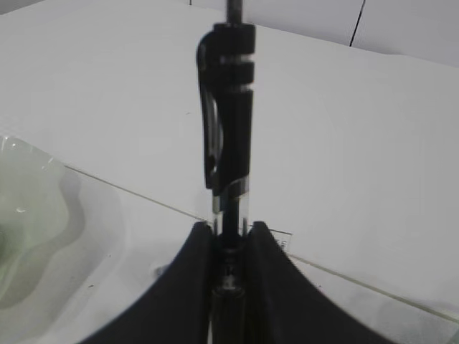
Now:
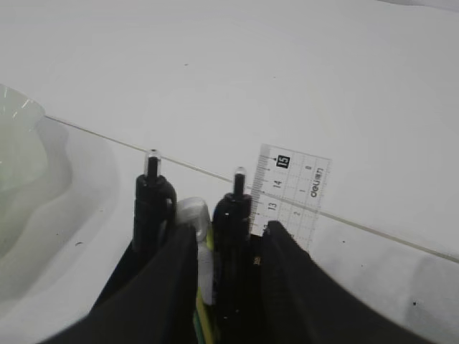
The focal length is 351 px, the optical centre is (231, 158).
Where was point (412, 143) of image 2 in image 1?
[383, 193]
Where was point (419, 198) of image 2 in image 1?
[386, 246]
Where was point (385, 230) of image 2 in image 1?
[354, 275]
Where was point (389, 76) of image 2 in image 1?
[367, 126]
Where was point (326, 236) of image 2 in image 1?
hidden
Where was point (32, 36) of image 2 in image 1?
[46, 83]
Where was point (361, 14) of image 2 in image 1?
[345, 63]
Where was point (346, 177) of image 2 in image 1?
[323, 225]
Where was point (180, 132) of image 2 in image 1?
[179, 181]
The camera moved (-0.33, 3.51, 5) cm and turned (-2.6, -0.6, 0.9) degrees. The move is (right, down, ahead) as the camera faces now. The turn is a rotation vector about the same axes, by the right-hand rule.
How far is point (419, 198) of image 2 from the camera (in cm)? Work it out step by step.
Match in image 1: (386, 246)
Lens distortion: small
With the camera's turn undone = (386, 246) rotated by (2.6, 0.6, -0.9) degrees = (390, 227)
Disparity in x = 390 - 419 = -29 px
Pixels from centre = 390 - 231 = 159 px
Depth = (focal length * move right - pixels from centre * move ahead) / disparity = (351 * (-0.33) - 159 * 5) / (-29) = (-115.83 - 795) / (-29) = -910.83 / (-29) = 31.4 cm
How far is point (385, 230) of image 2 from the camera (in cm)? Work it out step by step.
Match in image 1: (354, 275)
Lens distortion: small
With the camera's turn undone = (354, 275) rotated by (2.6, 0.6, -0.9) degrees = (358, 256)
Disparity in x = 358 - 385 = -27 px
Pixels from centre = 358 - 231 = 127 px
Depth = (focal length * move right - pixels from centre * move ahead) / disparity = (351 * (-0.33) - 127 * 5) / (-27) = (-115.83 - 635) / (-27) = -750.83 / (-27) = 27.8 cm
